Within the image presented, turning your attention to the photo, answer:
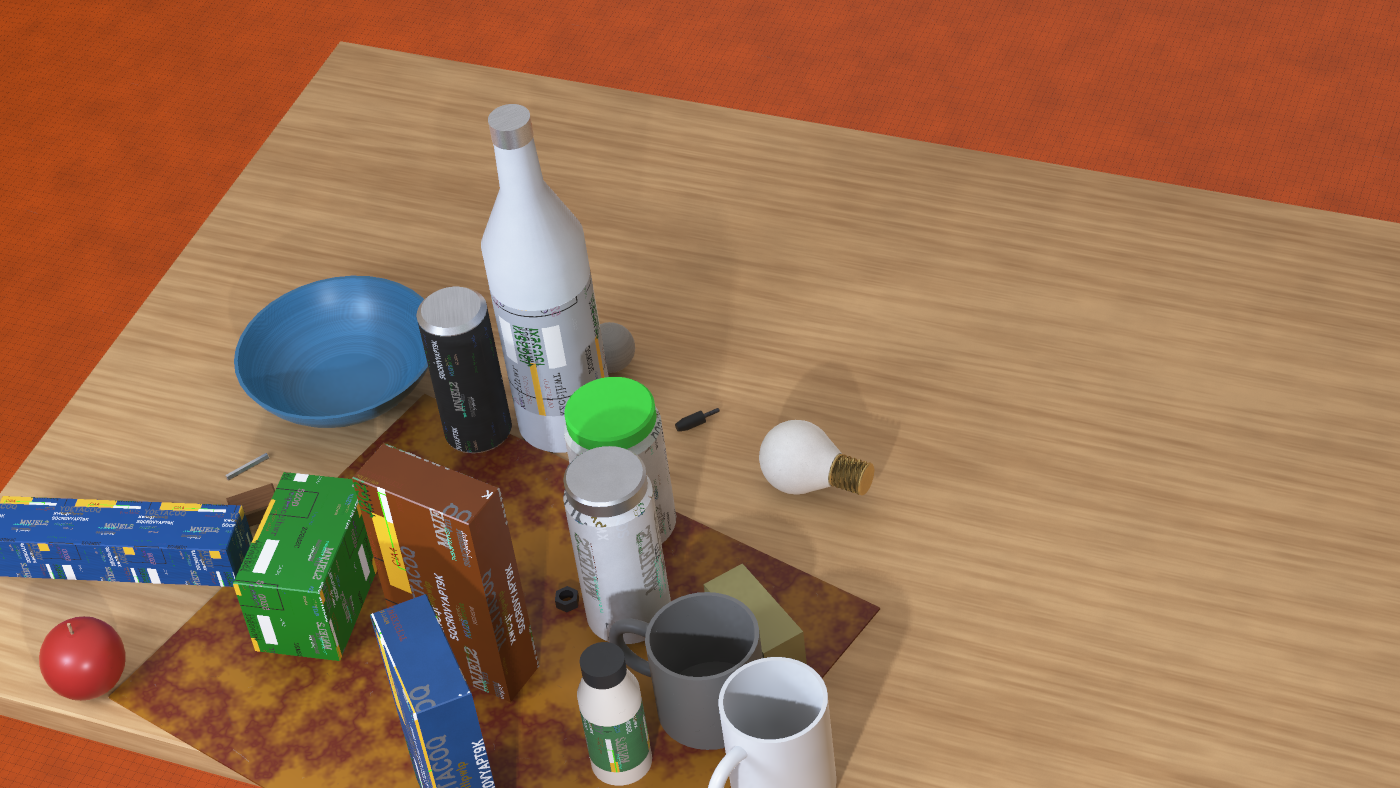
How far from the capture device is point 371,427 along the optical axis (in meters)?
2.13

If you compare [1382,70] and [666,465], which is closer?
[666,465]

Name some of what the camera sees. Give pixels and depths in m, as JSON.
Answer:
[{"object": "can", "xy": [464, 369], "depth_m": 2.032}, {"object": "box", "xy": [306, 569], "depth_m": 1.927}]

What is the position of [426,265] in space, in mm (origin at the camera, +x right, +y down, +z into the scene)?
(-228, -107, 2265)

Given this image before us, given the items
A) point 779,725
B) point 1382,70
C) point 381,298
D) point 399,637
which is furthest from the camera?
point 1382,70

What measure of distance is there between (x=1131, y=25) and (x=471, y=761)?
90.38 inches

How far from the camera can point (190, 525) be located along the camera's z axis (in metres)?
2.02

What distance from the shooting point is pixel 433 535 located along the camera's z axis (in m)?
1.82

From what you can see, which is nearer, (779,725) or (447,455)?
(779,725)

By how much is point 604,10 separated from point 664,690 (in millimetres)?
2218

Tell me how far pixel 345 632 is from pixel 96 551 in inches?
8.10

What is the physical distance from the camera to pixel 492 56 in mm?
3877

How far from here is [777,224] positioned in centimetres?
225.8

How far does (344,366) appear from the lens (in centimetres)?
217.9

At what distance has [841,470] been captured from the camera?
200.0cm

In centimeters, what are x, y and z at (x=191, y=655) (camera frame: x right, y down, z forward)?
(-37.1, 19.1, 198.2)

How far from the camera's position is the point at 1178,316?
2.13m

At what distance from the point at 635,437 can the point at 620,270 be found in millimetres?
340
